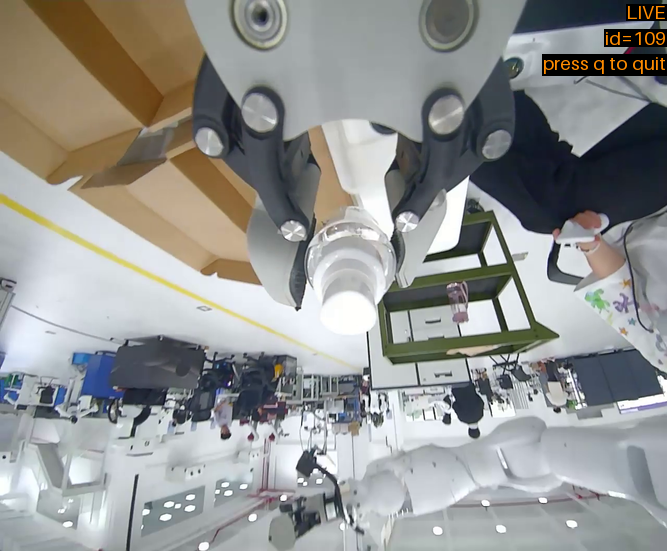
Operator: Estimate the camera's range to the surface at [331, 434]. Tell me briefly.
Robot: It's 18.8 ft away.
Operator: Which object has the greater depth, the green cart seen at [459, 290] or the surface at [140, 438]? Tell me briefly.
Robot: The farther one is the surface at [140, 438].
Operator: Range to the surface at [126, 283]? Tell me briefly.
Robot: Maybe 5.9 ft.
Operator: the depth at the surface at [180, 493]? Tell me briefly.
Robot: Looks like 15.4 ft.
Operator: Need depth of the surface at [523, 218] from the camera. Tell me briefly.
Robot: About 2.0 ft from the camera.
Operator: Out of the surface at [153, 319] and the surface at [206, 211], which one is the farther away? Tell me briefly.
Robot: The surface at [153, 319] lies farther out.
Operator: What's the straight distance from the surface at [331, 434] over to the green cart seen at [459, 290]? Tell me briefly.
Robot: I'd say 18.6 ft.
